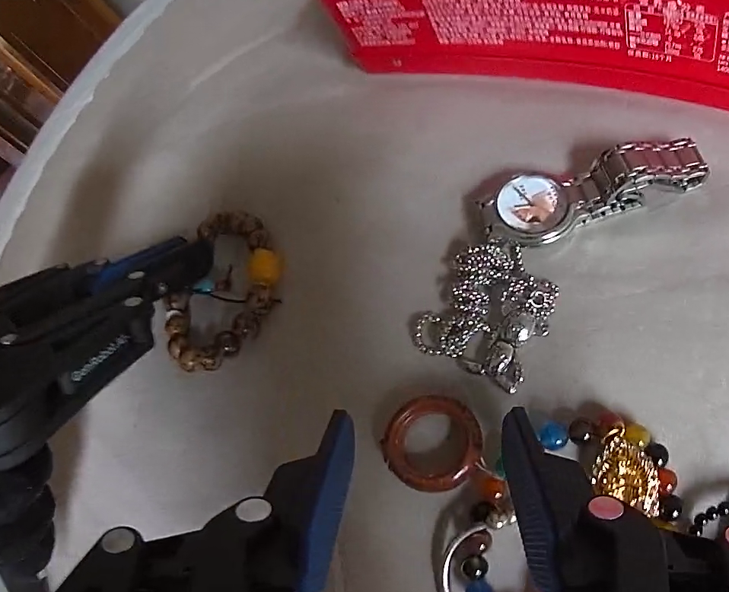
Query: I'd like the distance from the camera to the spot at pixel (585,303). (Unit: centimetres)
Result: 13.3 cm
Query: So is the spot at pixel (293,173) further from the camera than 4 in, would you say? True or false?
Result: True
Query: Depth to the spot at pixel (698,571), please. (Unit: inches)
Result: 2.1 in
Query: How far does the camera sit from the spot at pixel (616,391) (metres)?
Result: 0.118 m
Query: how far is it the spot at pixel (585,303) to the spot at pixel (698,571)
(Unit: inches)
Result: 3.6 in
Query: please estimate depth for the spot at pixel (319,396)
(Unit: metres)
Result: 0.162 m
